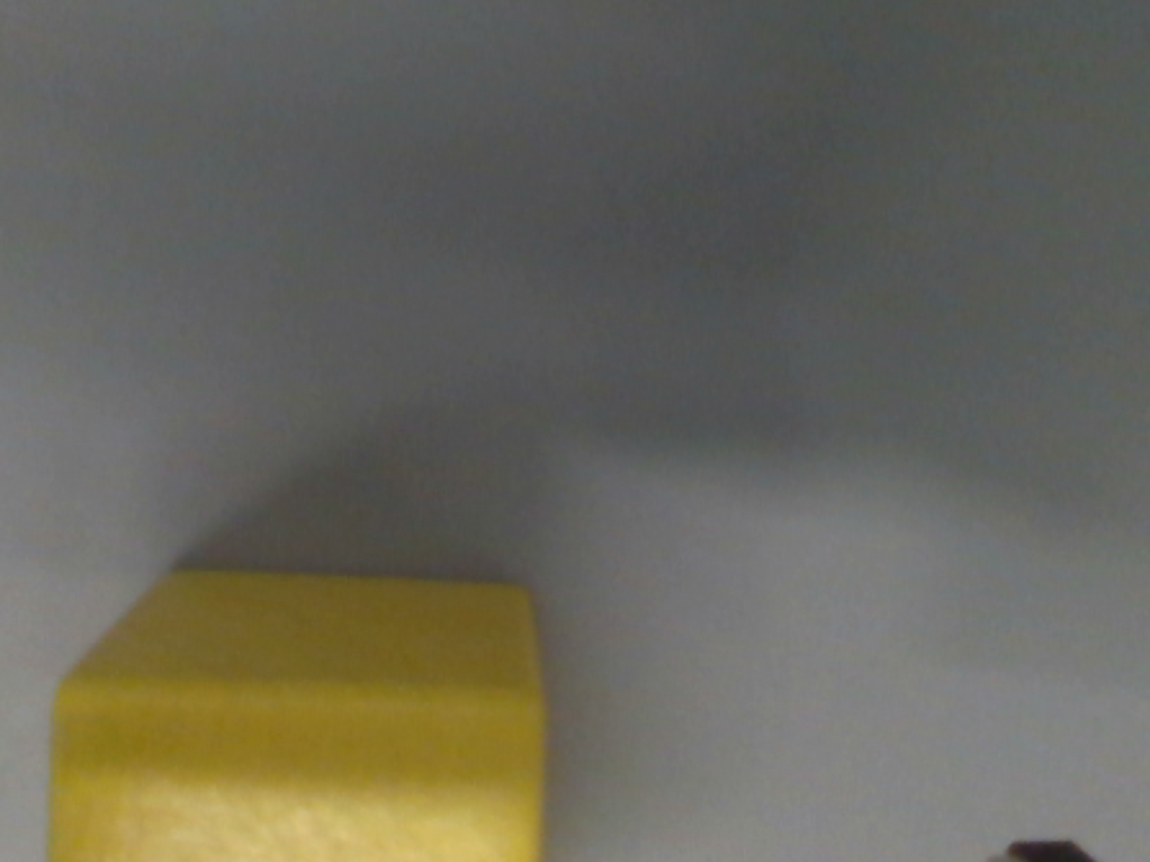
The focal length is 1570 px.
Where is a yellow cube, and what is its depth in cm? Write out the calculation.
Pixel: (297, 752)
Edges: (55, 751), (541, 751)
Size in the image = 541 − 55 = 486 px
Physical size ≈ 4.3 cm
Depth = focal length × physical size / size in the image = 1570 × 4.3 / 486 = 13.9 cm
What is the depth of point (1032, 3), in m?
0.177
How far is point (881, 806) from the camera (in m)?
0.184
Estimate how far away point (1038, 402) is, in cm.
18.0
